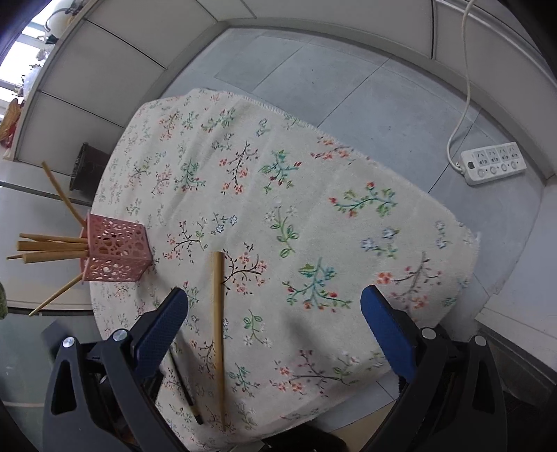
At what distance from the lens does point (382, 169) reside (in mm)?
166

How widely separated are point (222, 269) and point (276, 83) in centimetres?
61.9

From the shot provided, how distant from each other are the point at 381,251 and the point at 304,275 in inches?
2.61

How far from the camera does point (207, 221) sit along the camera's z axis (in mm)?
232

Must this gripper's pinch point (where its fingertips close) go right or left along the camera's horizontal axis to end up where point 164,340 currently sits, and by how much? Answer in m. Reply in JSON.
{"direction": "left", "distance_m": 0.051}

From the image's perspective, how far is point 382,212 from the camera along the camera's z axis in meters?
0.15

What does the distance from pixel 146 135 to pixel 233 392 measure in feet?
1.45

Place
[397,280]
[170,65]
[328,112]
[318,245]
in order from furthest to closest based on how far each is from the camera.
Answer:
[170,65] → [328,112] → [318,245] → [397,280]

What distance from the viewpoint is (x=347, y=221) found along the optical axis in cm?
16.5

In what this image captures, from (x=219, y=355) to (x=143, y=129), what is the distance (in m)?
0.44

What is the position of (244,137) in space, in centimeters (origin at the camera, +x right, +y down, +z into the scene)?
(-3.4, -10.4, 22.5)

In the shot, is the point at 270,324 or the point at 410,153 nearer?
the point at 270,324

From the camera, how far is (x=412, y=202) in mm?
148

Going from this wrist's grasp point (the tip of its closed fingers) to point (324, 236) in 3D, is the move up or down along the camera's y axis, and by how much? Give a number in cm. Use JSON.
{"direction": "up", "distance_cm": 3.1}

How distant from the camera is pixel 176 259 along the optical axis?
0.25 metres

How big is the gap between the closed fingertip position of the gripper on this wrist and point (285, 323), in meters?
0.07

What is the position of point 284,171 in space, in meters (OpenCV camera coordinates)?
(0.009, -0.055, 0.197)

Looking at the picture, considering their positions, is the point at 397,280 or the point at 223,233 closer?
the point at 397,280

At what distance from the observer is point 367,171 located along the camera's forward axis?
168mm

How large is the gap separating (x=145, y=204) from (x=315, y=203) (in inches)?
10.94

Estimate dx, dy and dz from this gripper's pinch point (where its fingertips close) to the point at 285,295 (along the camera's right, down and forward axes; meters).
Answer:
(0.008, 0.020, 0.051)

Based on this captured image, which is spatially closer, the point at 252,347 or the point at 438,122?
the point at 252,347

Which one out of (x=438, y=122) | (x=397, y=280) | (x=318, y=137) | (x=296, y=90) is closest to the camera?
(x=397, y=280)

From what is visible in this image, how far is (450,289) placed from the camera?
0.12 meters

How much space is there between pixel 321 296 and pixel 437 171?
0.40 meters

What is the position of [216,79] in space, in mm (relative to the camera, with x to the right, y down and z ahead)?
(-249, -635, 718)

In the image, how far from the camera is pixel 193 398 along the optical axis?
215mm
